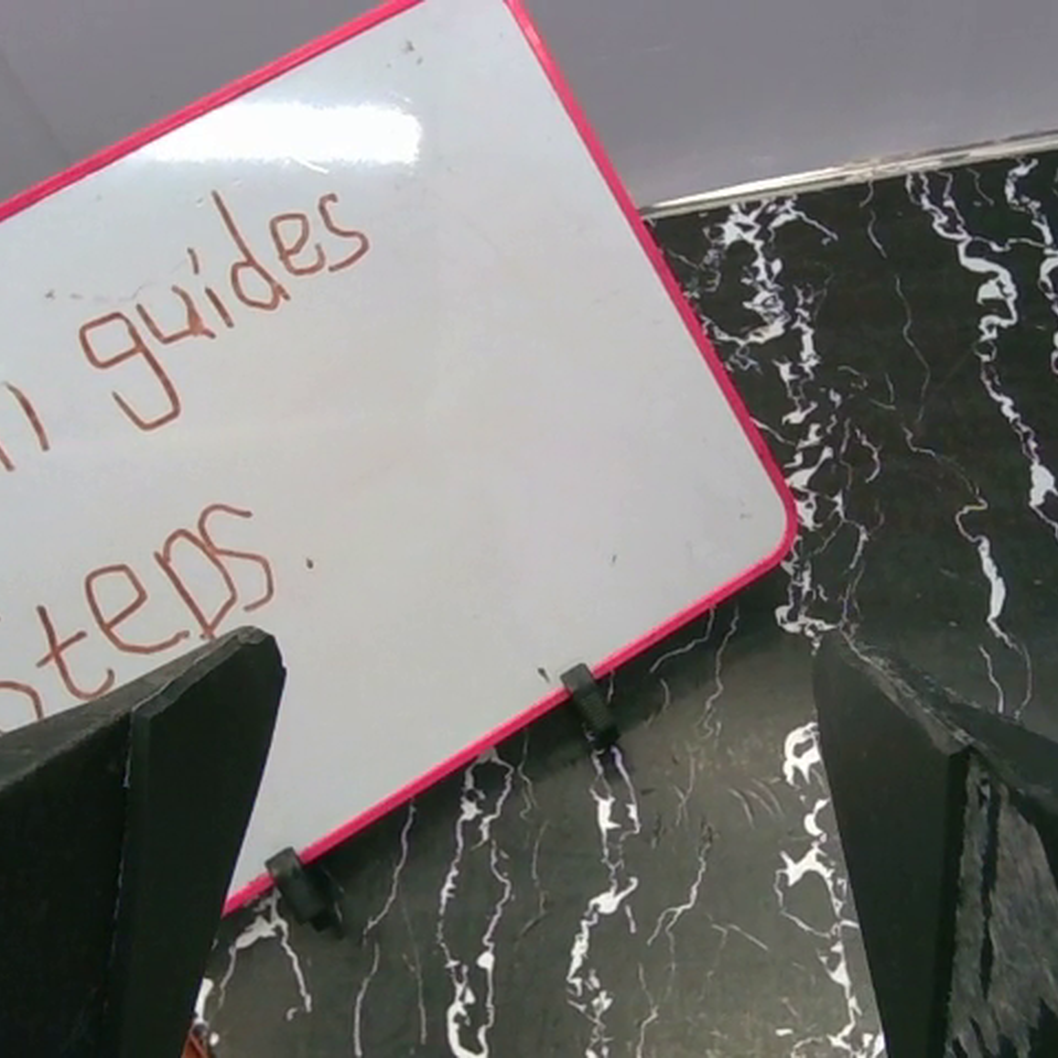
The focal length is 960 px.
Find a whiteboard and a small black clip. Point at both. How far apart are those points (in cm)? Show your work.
Whiteboard: pixel (296, 386), depth ≈ 40.5 cm
Small black clip: pixel (580, 684), depth ≈ 42.9 cm
Gap in the image plane ≈ 17.7 cm
Depth gap = 42.9 - 40.5 = 2.4 cm
Straight-line distance = √(gap in the image plane² + depth gap²) = √(17.7² + 2.4²) = 17.9 cm
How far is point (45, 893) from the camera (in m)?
0.083
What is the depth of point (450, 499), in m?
0.420
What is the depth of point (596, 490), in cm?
43.2
